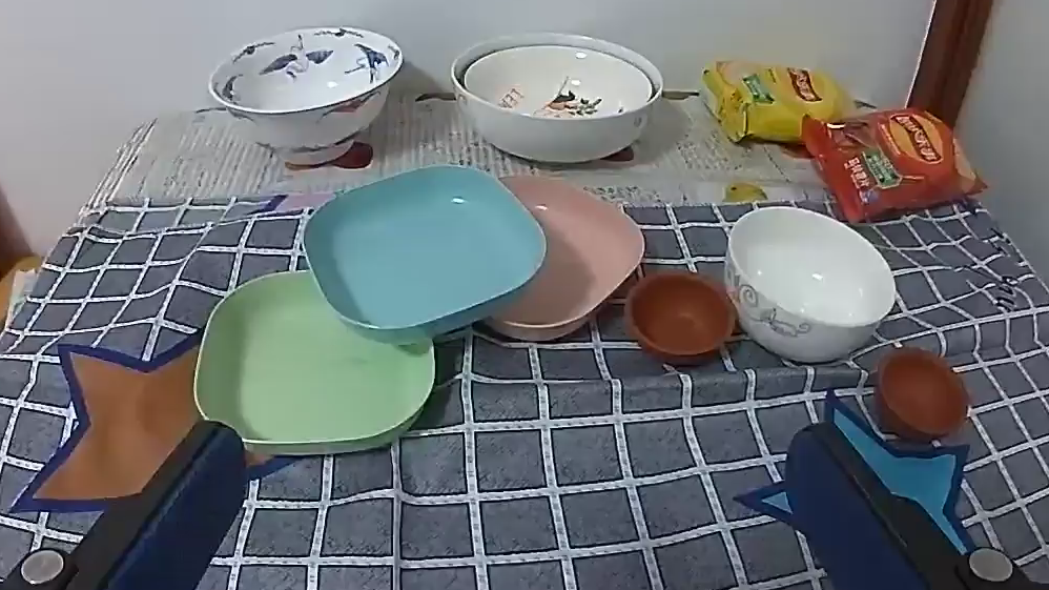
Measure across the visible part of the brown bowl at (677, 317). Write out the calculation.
Actual size ≈ 7.1 cm
Edge pixels: (630, 289), (724, 342)
Size in pixels = √((724 − 630)² + (342 − 289)²) = 108 px
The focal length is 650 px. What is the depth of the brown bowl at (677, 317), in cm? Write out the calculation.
Depth = focal length × actual size ÷ size in pixels = 650 × 7.1 ÷ 108 = 42.7 cm
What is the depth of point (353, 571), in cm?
28.3
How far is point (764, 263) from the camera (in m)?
0.443
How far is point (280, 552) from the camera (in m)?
0.289
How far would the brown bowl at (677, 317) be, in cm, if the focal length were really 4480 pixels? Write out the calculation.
Depth = focal length × actual size ÷ size in pixels = 4480 × 7.1 ÷ 108 = 294.5 cm
